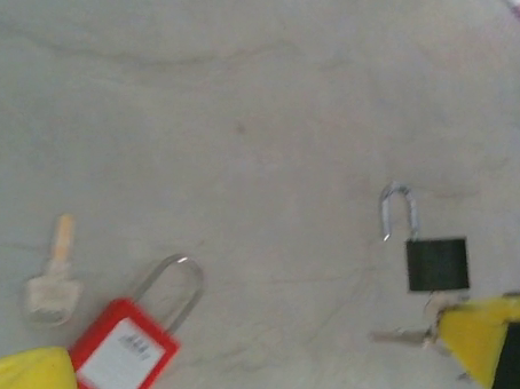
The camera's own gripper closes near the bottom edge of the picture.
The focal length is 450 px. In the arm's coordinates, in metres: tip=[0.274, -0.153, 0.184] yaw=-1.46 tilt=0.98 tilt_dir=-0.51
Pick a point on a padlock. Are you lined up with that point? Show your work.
Padlock: pixel (121, 354)
Spot straight below the gripper: (83, 351)
Gap right in the image ≈ 0.017 m
Gap up in the image ≈ -0.001 m
Image right, in the arm's axes = (cos(yaw), sin(yaw)) = (cos(-1.46), sin(-1.46)) = (0.111, -0.994)
Image up, in the arm's axes = (-sin(yaw), cos(yaw)) = (0.994, 0.111)
Move = gap right × image right + gap up × image up = 0.017 × (0.111, -0.994) + (-0.001) × (0.994, 0.111) = (0.001, -0.017) m
Goal = tip + move = (0.274, -0.153) + (0.001, -0.017) = (0.275, -0.170) m
Distance to move = √(0.001² + (-0.017)²) = 0.017 m
Lined up (within 0.02 m)? 0.017 < 0.02, so yes
